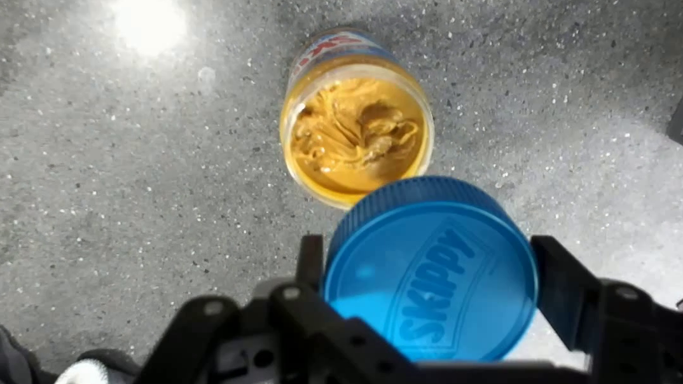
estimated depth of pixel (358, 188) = 8.0 in
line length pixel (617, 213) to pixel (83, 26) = 16.1 in
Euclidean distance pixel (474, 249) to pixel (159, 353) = 3.7 in
